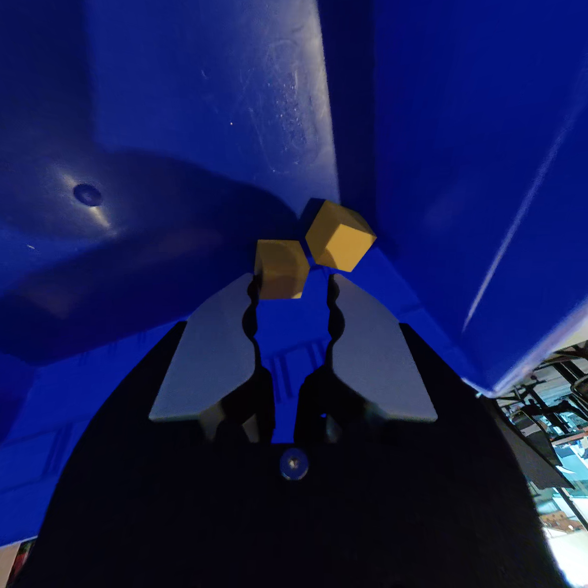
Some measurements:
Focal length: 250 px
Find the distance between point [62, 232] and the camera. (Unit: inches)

4.7in.

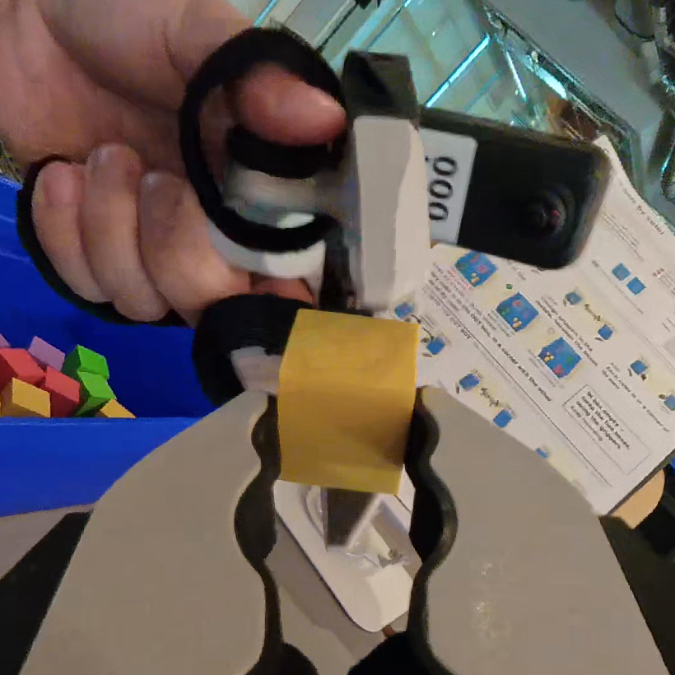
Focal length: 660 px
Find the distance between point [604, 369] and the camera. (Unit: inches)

24.0in.

